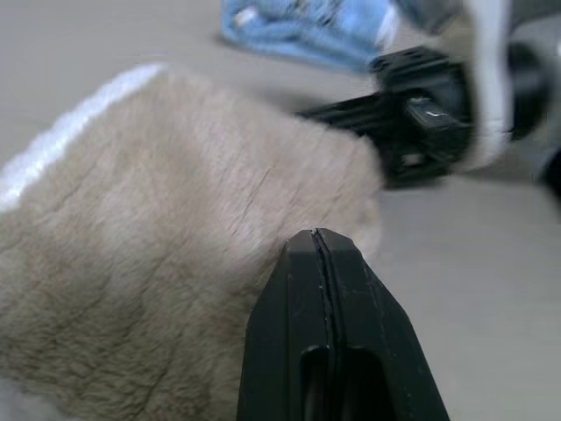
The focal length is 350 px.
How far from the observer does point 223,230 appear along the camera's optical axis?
0.102 m

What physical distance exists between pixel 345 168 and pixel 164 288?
0.088 m

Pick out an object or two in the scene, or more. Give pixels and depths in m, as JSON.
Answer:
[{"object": "light-blue cloth", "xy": [298, 30], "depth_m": 0.301}]

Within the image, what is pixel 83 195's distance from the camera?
0.098 m

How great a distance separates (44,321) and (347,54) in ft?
1.001

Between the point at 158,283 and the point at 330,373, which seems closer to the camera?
the point at 330,373

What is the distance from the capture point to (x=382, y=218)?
150 millimetres

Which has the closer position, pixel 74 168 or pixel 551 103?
pixel 74 168

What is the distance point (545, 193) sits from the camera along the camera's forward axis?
0.205 meters

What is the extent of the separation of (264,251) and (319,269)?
3.0 centimetres

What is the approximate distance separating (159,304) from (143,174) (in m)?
0.043

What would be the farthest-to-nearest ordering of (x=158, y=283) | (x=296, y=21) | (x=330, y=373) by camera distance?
(x=296, y=21) → (x=158, y=283) → (x=330, y=373)

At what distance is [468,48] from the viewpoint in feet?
0.460

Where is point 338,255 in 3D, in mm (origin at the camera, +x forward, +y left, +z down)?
(78, -13, 10)

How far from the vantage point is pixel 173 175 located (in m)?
0.109

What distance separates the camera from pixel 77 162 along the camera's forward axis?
10.3 cm

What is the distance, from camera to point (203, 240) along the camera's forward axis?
99 millimetres

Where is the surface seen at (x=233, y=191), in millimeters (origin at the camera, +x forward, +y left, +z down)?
(111, 15, -7)
